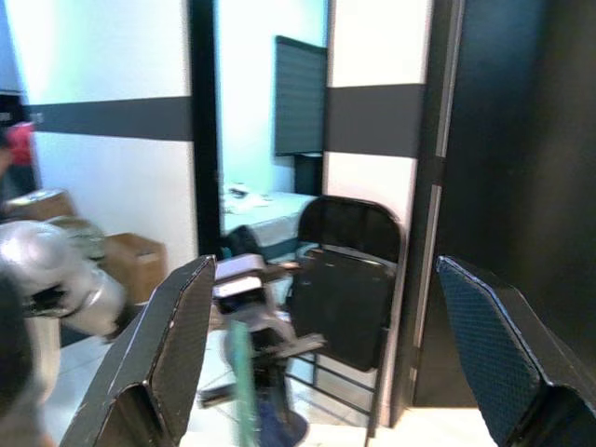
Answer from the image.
whether the point at column 415, row 271 is farther from the viewer than the point at column 589, row 404
True or false? Answer: true
how far away is the point at column 41, row 251 from the camera in this shot
Roughly is fine. Answer: 35 centimetres
How far would I have to move to get from the point at column 589, row 404 to the point at column 185, row 275 in a straight line? Roughly is fine. Answer: 9 centimetres
Depth check: which is nearer the camera, the point at column 185, row 275 or the point at column 540, row 362? Answer: the point at column 540, row 362
need distance the point at column 540, row 362 to the point at column 415, row 271
Roughly is fine. Answer: 114 centimetres
how far between the point at column 41, row 251 and the point at column 488, row 399
Roughly is fine. Answer: 40 centimetres
I want to know how far the point at column 488, row 399 is from the camera. Roughly is fine. Answer: 8 centimetres
distance from camera to the point at column 458, row 277? Roughly is fine. Answer: 10 centimetres
